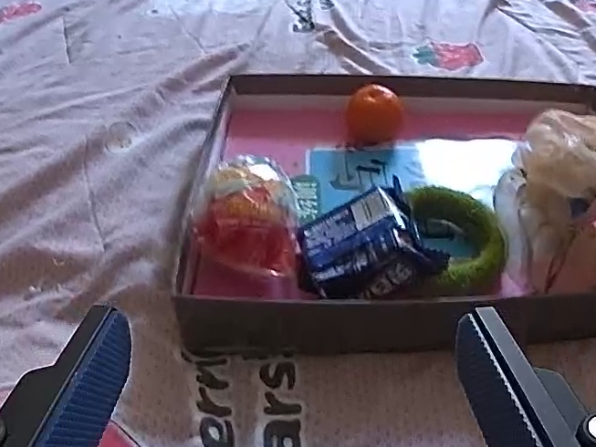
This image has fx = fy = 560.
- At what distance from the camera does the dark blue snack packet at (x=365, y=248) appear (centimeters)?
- 25.5cm.
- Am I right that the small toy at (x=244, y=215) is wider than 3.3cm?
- Yes.
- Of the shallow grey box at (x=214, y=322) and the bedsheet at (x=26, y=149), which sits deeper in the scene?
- The bedsheet.
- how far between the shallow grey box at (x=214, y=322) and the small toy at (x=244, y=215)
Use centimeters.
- 5.3cm.
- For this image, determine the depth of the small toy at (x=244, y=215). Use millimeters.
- 268mm.
